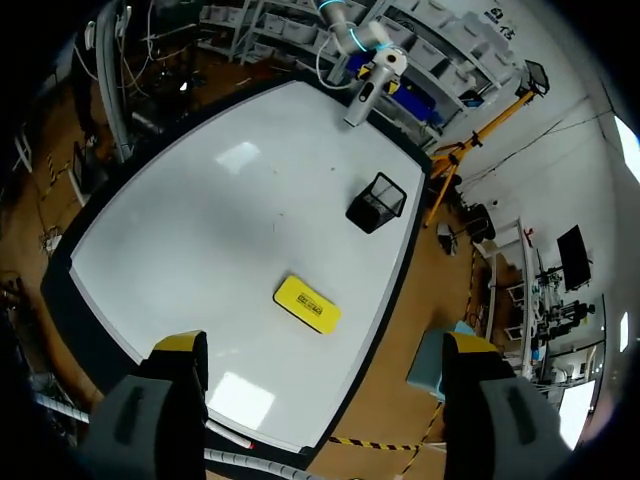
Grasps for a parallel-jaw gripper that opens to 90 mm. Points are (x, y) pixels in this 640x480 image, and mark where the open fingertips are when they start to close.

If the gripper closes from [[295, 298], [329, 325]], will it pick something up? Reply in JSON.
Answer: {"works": false, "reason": "too_narrow"}

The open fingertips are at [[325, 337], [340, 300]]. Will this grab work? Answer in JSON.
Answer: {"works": false, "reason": "off_balance"}

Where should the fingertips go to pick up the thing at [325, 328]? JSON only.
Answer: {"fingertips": [[293, 324], [317, 290]]}

